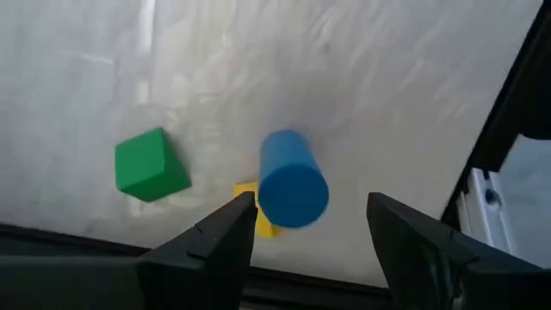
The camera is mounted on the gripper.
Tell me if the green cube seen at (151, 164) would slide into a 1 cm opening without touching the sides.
nope
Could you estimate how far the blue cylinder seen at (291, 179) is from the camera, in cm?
11.2 cm
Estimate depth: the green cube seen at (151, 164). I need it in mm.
148 mm
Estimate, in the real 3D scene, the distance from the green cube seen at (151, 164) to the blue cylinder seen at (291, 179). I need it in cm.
8.1 cm
